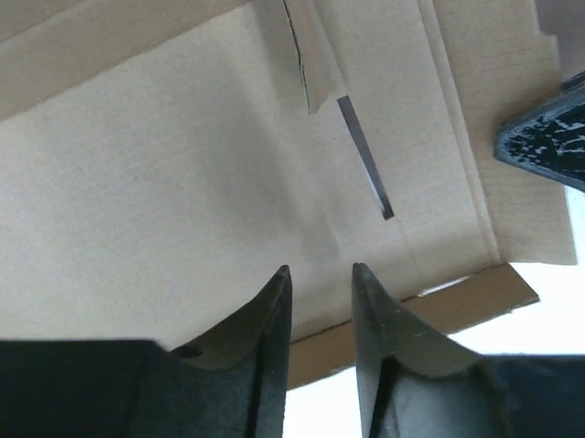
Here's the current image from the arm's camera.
Can you measure pixel <434, 18> to pixel <354, 314>? (Unit: inches) Answer: 4.1
Can you measure pixel <351, 384> to pixel <185, 95>? (Unit: inches) Answer: 5.7
Can you measure pixel <367, 252> to pixel <72, 24>? (Unit: inches) Answer: 5.4
